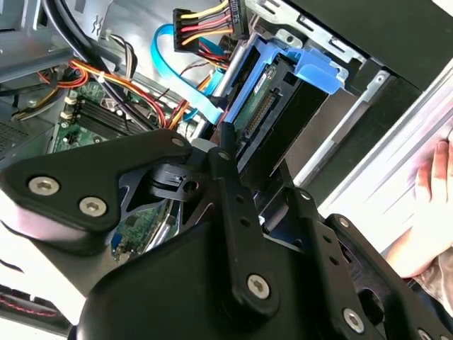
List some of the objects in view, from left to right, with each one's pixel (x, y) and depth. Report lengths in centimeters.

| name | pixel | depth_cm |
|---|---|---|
| black cable | [39, 86] | 31.3 |
| black cable | [56, 11] | 19.5 |
| green circuit board | [68, 137] | 35.2 |
| orange and red wire bundle | [81, 81] | 29.4 |
| green circuit board | [93, 91] | 32.8 |
| orange and red wire bundle | [102, 76] | 23.4 |
| black cable | [122, 42] | 27.4 |
| black power connector | [192, 47] | 16.9 |
| orange and red wire bundle | [222, 61] | 21.8 |
| black power connector | [239, 20] | 13.7 |
| green circuit board | [248, 110] | 13.8 |

